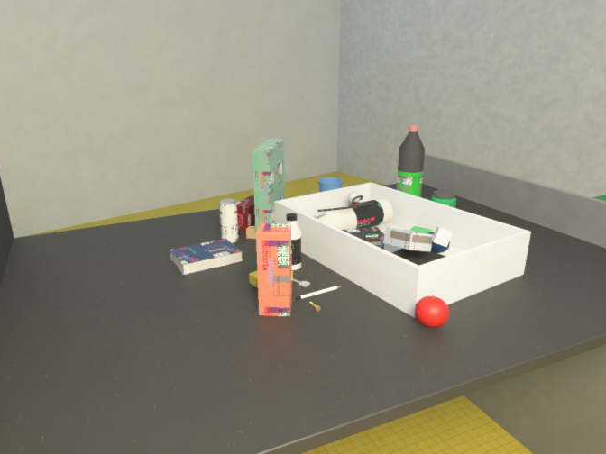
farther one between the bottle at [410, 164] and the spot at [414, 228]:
bottle at [410, 164]
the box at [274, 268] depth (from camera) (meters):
1.03
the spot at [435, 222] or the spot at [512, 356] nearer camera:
spot at [512, 356]
